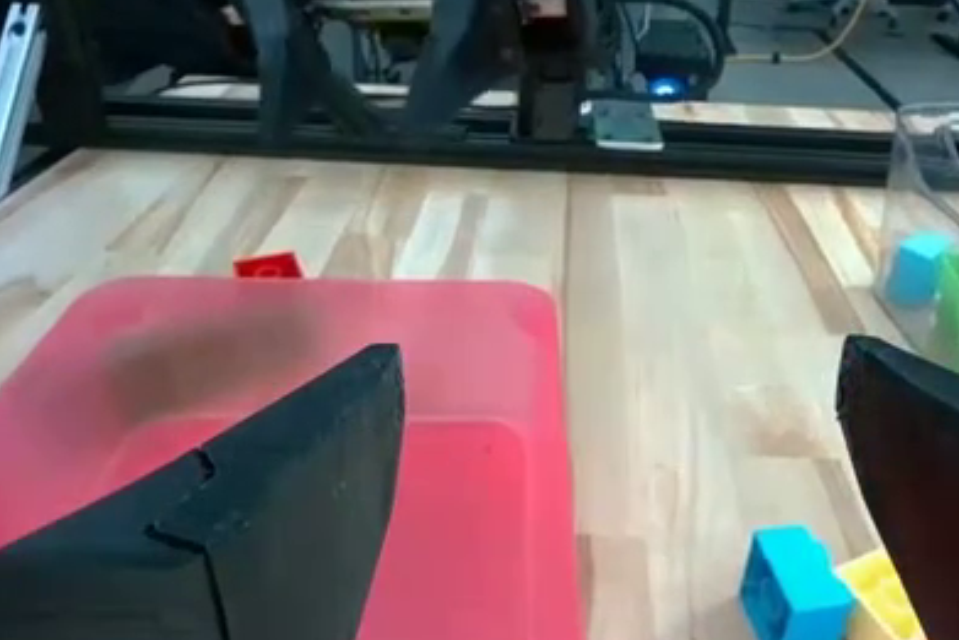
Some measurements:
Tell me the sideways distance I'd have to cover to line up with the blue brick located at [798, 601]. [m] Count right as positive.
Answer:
0.062
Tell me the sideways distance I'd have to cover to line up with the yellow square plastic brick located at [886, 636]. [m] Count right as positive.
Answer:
0.090
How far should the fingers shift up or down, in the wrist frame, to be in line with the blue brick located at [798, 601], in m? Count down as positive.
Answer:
0.132
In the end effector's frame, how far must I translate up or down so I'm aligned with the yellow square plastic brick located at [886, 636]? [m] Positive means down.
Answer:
0.144
